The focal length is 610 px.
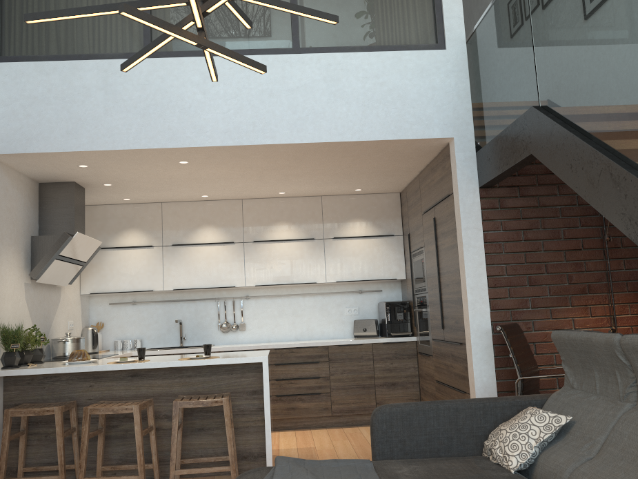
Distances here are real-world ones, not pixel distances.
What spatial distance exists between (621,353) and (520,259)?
2.06 metres

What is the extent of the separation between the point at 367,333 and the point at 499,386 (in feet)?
7.57

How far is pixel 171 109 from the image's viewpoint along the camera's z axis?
4.53 metres

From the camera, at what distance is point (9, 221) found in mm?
4728

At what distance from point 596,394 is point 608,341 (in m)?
0.34

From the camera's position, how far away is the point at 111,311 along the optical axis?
6.66 m

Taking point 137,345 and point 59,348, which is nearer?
point 59,348

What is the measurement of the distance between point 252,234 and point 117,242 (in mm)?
1423

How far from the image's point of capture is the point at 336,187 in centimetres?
625

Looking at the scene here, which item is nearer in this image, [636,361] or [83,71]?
[636,361]

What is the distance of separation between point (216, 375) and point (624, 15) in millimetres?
3428

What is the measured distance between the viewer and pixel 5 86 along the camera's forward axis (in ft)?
14.7

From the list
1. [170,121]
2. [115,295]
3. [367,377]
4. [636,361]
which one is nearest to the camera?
[636,361]

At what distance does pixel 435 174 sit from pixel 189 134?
2.09 meters

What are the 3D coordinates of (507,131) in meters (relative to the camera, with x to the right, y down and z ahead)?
(1.23, -0.70, 4.00)

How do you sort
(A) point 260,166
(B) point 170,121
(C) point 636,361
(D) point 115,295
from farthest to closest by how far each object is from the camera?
(D) point 115,295 → (A) point 260,166 → (B) point 170,121 → (C) point 636,361

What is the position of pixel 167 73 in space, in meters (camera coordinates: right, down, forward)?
(-1.14, -1.25, 4.57)

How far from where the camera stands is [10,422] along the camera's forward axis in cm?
406

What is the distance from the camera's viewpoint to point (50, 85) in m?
4.50

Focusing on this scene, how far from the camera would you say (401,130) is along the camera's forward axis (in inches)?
182

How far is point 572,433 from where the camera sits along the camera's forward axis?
2716 mm

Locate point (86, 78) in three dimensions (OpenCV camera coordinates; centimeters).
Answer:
(-174, -120, 452)

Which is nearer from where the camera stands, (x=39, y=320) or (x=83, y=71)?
(x=83, y=71)
